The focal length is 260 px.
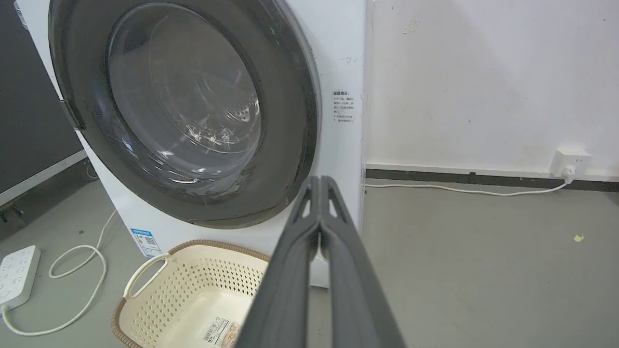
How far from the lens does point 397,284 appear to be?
63.6cm

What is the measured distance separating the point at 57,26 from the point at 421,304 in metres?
0.879

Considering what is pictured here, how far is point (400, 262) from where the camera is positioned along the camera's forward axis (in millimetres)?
691

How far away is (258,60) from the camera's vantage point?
1.101ft

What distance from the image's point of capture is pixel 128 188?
1.746 feet

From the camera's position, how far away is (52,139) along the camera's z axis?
1.000 m

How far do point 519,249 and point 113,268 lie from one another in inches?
46.00

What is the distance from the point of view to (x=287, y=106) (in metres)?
0.350

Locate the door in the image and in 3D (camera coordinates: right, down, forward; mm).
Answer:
(182, 99), at (-239, -141, 478)

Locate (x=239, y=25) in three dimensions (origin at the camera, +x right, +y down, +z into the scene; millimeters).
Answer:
(-88, -187, 316)

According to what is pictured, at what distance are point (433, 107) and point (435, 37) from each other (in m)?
0.215

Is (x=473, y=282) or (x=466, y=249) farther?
(x=466, y=249)

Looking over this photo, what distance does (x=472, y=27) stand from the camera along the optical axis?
0.703m

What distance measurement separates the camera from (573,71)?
2.280 ft

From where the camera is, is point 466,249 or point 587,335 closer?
point 587,335

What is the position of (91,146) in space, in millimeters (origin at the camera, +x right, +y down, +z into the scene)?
(-435, -55, 501)

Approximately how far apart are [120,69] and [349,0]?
41.9cm

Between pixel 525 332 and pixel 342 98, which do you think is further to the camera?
pixel 525 332
